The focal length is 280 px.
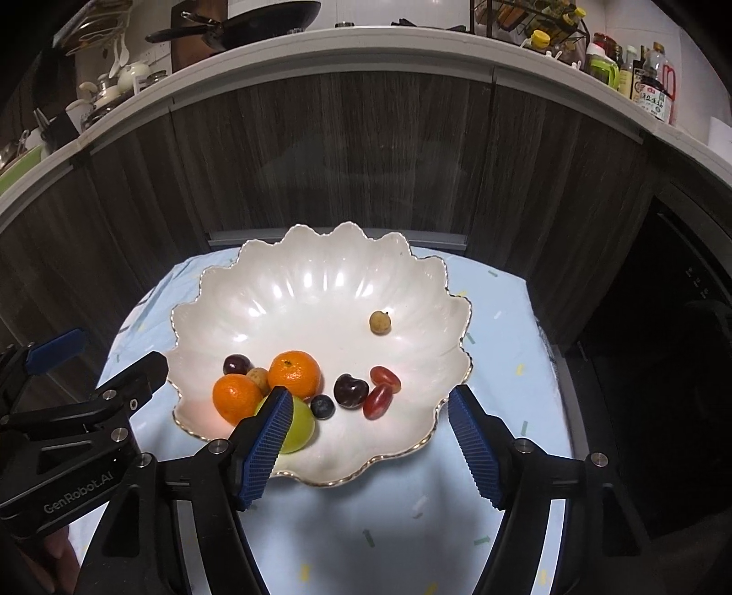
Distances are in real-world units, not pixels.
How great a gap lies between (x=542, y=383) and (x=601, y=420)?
1.730 ft

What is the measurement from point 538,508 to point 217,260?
1.552 feet

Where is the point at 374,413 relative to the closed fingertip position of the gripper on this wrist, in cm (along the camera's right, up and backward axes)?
(0.2, -4.6, -9.9)

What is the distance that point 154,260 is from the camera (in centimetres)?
63.4

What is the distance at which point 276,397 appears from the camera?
10.3 cm

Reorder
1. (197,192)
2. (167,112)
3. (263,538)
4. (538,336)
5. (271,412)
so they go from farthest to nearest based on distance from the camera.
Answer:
(197,192)
(167,112)
(538,336)
(263,538)
(271,412)

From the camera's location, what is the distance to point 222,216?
0.535m

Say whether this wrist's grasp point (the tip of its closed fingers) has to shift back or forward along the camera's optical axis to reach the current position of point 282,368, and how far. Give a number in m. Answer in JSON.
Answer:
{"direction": "forward", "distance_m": 0.099}

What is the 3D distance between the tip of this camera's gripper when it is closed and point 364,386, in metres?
0.106

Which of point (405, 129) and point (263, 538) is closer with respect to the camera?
point (263, 538)

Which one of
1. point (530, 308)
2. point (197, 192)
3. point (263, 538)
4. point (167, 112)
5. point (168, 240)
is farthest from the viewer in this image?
point (168, 240)

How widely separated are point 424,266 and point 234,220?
46.2cm

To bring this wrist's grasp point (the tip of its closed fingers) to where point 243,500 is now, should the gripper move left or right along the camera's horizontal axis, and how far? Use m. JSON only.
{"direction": "left", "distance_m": 0.035}

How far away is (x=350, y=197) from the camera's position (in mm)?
498

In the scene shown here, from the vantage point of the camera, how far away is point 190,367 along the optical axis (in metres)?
0.226

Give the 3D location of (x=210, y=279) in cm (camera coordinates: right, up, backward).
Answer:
(-18.0, 4.0, -27.9)

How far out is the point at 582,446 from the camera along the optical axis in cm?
55.5

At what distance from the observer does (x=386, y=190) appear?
48.1 centimetres

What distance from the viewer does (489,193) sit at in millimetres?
456

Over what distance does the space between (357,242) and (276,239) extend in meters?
0.295

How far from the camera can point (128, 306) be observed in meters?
0.671

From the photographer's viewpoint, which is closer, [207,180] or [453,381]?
[453,381]

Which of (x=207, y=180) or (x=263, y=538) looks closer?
(x=263, y=538)

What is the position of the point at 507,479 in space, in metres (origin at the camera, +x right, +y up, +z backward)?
(0.038, -0.046, -0.062)

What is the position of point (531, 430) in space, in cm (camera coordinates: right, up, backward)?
(15.0, -10.7, -21.5)

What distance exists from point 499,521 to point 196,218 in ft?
2.425

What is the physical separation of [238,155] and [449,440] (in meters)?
0.561
